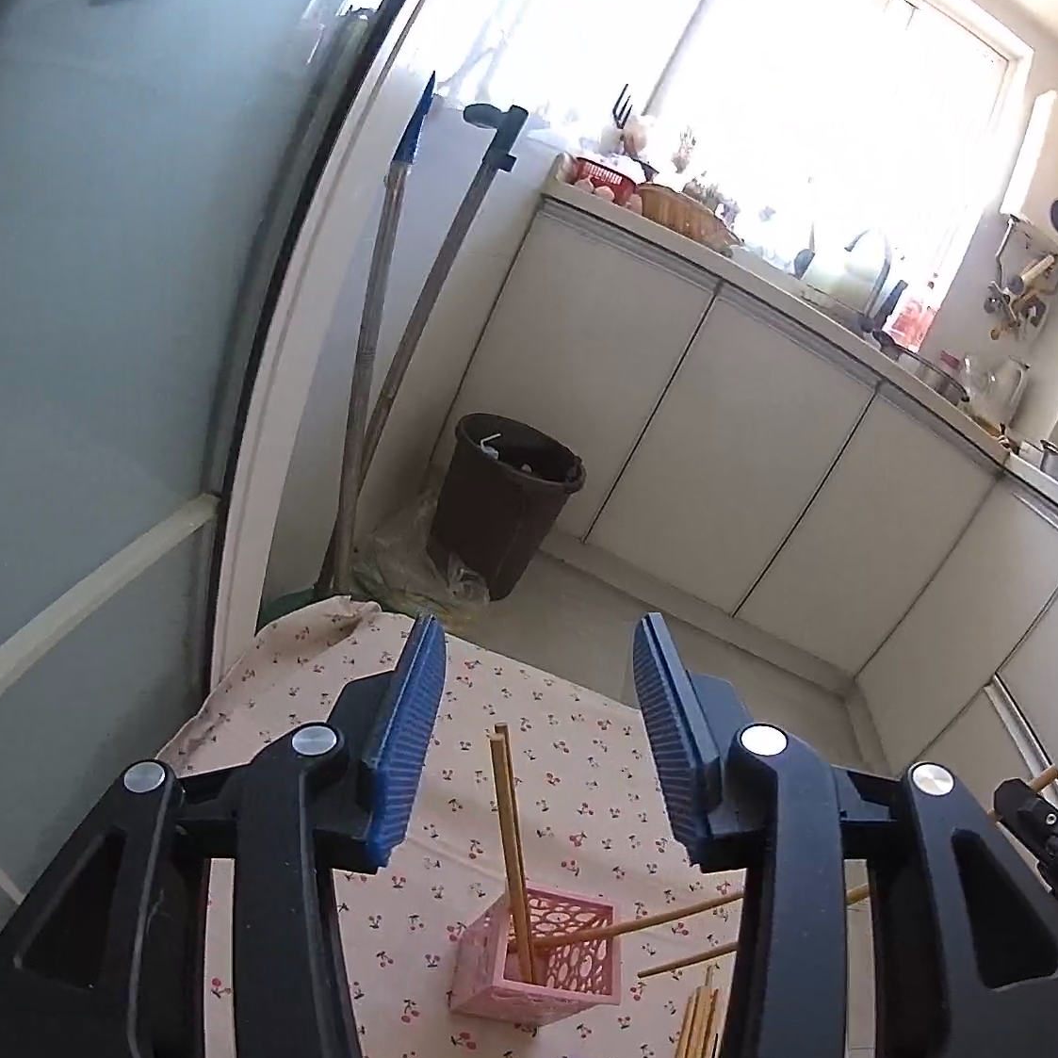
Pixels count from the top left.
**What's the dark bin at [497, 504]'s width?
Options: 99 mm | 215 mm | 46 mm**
215 mm

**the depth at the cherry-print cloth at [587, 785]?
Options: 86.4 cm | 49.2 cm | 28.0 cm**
49.2 cm

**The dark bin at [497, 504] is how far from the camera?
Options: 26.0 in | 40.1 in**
40.1 in

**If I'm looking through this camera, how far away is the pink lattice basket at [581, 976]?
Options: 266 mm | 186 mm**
266 mm

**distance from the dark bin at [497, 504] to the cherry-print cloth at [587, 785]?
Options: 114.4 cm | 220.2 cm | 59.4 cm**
59.4 cm

